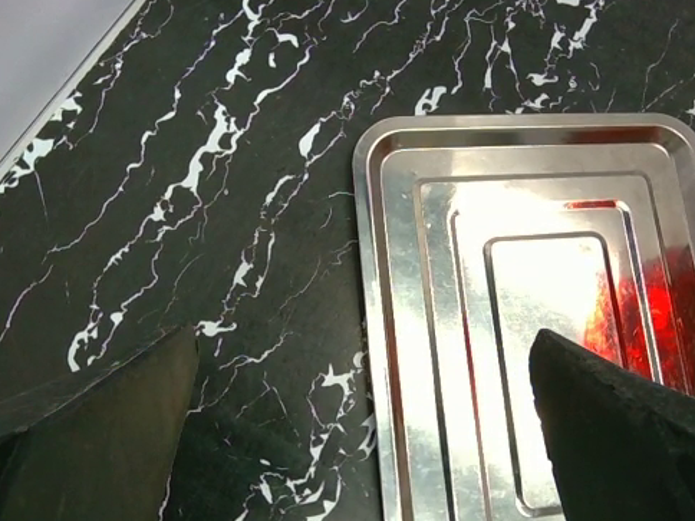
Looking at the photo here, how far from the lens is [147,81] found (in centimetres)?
38.0

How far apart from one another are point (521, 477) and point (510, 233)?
0.158 meters

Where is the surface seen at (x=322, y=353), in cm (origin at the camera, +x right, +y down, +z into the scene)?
(-1.5, 5.8, 34.9)

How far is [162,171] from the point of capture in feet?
1.203

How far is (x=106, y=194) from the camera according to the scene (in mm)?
360

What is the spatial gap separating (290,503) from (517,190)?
9.87 inches

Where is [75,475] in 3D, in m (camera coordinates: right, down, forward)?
(-0.044, 0.035, 0.090)

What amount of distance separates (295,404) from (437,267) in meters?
0.126

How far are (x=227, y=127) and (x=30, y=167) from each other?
0.125 meters

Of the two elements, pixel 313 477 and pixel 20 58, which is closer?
pixel 313 477

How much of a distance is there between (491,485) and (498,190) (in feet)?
0.634

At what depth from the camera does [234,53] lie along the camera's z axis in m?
0.391

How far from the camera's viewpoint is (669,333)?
37.3 cm

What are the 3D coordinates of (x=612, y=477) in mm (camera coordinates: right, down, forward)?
(47, 38, 96)

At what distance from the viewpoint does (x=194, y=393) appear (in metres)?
0.337

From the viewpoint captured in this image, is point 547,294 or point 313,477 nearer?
point 313,477

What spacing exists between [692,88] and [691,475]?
1.455ft

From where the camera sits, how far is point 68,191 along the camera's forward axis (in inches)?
14.10

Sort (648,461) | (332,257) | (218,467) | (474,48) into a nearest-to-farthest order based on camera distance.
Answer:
(648,461)
(218,467)
(332,257)
(474,48)

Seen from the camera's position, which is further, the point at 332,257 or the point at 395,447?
the point at 332,257

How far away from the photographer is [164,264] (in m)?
0.353

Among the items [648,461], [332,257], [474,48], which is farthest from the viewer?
[474,48]

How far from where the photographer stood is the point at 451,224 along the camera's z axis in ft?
1.235
